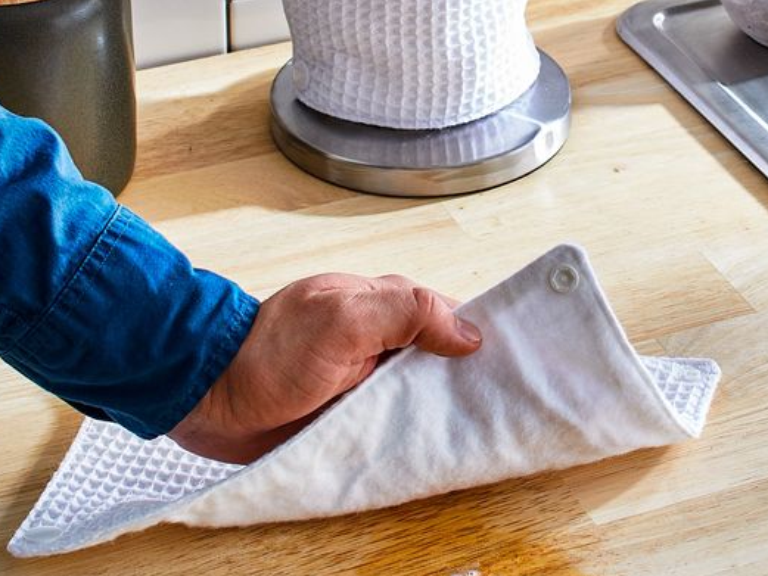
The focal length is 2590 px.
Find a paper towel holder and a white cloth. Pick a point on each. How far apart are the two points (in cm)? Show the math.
Paper towel holder: at (425, 149), depth ≈ 137.0 cm
White cloth: at (404, 427), depth ≈ 115.1 cm
Offset across the image ≈ 12.8 cm
Depth offset = 137.0 − 115.1 = 21.9 cm
Total distance = √(offset across the image² + depth offset²) = √(12.8² + 21.9²) = 25.4 cm
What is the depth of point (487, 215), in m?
1.35
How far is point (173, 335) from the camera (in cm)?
109.4
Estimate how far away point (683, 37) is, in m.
1.51
